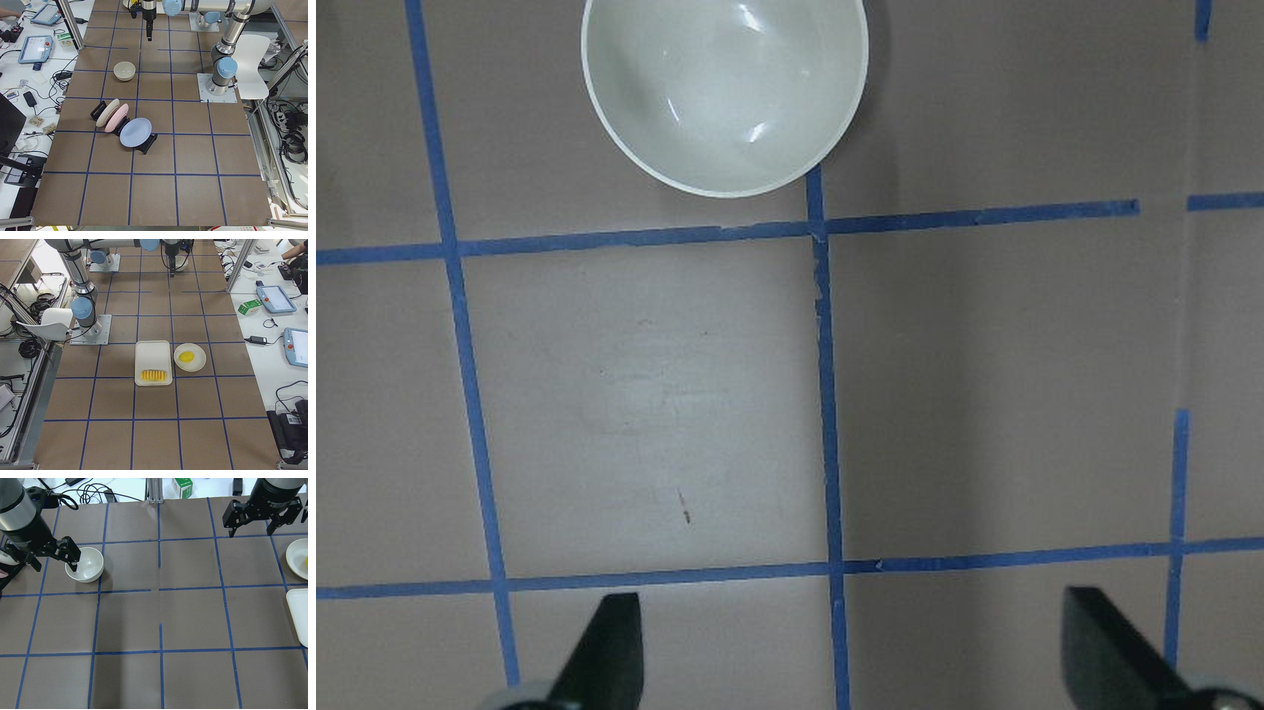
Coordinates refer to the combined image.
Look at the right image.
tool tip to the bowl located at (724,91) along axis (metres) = 0.287
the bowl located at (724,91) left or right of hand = left
